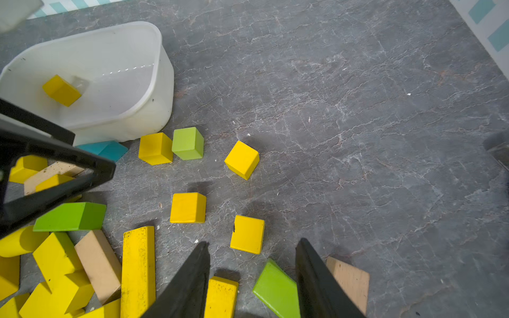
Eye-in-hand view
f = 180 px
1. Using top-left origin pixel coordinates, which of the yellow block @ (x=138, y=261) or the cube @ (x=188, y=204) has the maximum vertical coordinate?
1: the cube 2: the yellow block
2
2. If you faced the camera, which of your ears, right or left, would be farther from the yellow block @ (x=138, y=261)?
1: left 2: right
1
